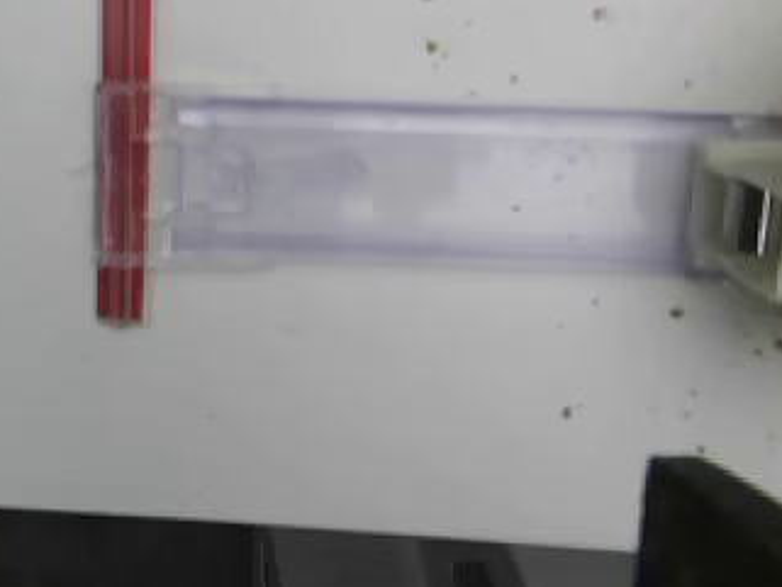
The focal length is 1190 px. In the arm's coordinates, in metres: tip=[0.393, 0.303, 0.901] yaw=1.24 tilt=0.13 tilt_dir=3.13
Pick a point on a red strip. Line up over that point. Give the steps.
Red strip: pixel (123, 242)
Where the gripper would land: (244, 245)
Error right in the image ≈ -0.026 m
Error up in the image ≈ 0.001 m
Image right, in the arm's axes = (cos(yaw), sin(yaw)) = (cos(1.24), sin(1.24)) = (0.325, 0.946)
Image up, in the arm's axes = (-sin(yaw), cos(yaw)) = (-0.946, 0.325)
Move = error right × image right + error up × image up = -0.026 × (0.325, 0.946) + 0.001 × (-0.946, 0.325) = (-0.009, -0.024) m
Target = tip + move = (0.393, 0.303) + (-0.009, -0.024) = (0.384, 0.279) m
Distance to move = √((-0.009)² + (-0.024)²) = 0.026 m
Already lined up (within 0.02 m)? 0.026 ≥ 0.02, so no
